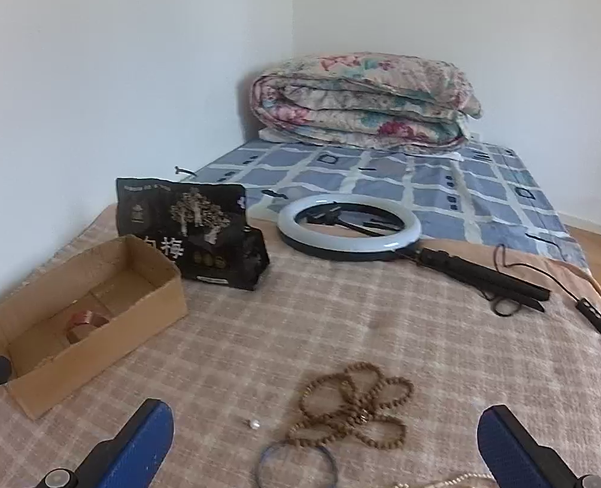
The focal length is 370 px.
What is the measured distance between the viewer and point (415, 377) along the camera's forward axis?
355 mm

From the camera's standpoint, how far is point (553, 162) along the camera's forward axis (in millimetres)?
1389

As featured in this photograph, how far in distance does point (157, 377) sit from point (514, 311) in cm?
46.6

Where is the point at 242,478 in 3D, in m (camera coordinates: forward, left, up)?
(0.262, 0.052, -0.194)

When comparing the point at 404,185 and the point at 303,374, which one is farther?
the point at 404,185

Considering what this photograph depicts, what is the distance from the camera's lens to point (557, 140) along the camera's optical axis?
1336 mm

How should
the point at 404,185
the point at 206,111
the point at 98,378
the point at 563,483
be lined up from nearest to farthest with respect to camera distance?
1. the point at 563,483
2. the point at 98,378
3. the point at 404,185
4. the point at 206,111

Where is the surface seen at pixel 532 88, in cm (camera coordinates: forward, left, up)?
(127.8, -98.4, 71.9)

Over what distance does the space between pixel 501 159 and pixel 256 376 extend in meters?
1.265

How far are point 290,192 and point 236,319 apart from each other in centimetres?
43.3

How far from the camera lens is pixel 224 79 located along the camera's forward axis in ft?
3.602

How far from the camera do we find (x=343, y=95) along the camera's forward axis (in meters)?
1.132

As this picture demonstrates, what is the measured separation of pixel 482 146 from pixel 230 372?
1.428 m

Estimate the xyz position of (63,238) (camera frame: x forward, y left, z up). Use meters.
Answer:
(0.631, 0.474, 0.026)

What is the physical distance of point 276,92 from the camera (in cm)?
117.2

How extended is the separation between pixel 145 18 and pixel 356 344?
2.776 ft

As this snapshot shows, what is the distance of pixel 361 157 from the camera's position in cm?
111.3

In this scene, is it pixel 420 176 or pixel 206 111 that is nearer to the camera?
pixel 420 176

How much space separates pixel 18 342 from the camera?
1.275 ft

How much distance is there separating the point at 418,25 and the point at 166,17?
3.487ft

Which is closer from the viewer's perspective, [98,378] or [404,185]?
[98,378]

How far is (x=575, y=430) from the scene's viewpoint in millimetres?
265

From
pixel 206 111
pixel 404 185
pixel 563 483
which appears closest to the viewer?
pixel 563 483
